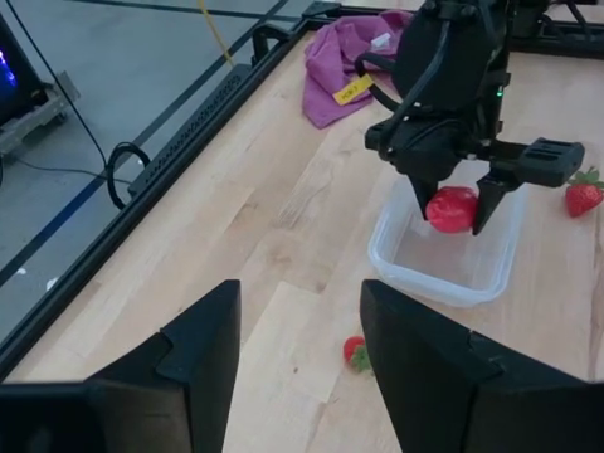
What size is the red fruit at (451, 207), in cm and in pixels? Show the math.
Actual size ≈ 4.3 cm
Opposite edges: (451, 186), (451, 232)
Size in the image = 232 - 186 = 46 px
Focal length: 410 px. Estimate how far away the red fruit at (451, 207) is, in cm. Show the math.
Distance from the camera = focal length * actual size / size in the image = 410 * 4.3 / 46 = 38.3 cm
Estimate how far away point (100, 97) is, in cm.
238.5
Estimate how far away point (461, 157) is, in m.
0.317
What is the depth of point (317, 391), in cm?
35.8
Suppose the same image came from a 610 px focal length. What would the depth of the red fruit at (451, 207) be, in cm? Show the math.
Distance from the camera = focal length * actual size / size in the image = 610 * 4.3 / 46 = 57.0 cm
